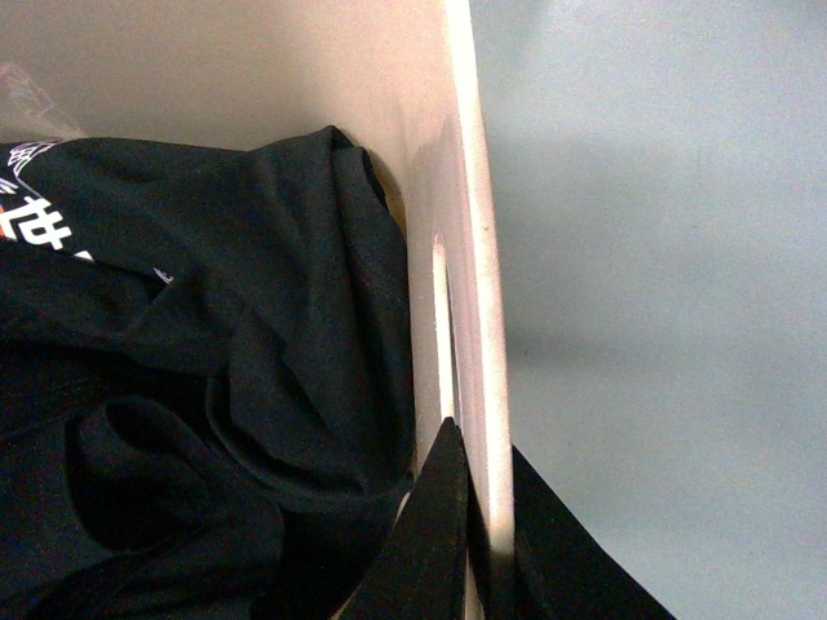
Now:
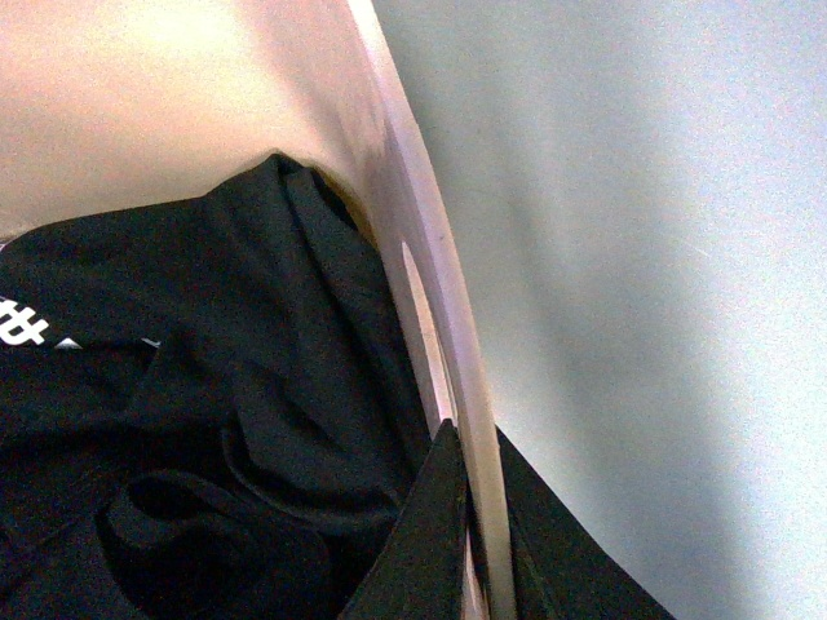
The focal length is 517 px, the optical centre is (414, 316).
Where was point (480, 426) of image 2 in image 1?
moved
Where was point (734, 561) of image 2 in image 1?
out of view
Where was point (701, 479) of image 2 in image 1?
out of view
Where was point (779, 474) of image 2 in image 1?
out of view
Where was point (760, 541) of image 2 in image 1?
out of view
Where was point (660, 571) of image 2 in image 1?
out of view
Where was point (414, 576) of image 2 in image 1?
on the gripper
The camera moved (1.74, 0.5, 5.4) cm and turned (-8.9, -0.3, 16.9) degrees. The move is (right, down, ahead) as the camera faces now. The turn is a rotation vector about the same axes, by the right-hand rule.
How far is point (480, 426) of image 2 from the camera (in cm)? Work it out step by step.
Match in image 1: it moved, so can't triangulate
Depth ≈ 7.8 cm
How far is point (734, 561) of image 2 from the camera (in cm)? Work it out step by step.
Match in image 1: out of view, so can't triangulate
Depth ≈ 30.4 cm
